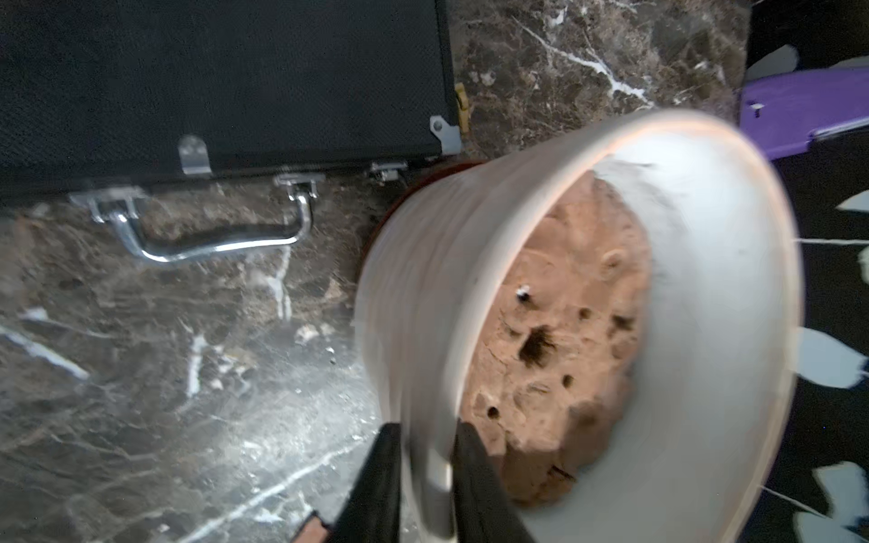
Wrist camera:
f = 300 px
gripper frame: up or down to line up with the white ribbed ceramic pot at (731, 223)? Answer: up
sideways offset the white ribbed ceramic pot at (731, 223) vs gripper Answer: 0.12 metres right
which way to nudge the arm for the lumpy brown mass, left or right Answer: right
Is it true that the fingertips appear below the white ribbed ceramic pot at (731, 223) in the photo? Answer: yes
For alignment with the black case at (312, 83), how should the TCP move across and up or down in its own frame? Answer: 0.06 metres left / 0.09 metres up
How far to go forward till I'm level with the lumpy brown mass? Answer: 0.06 metres
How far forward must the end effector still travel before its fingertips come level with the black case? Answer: 0.13 metres
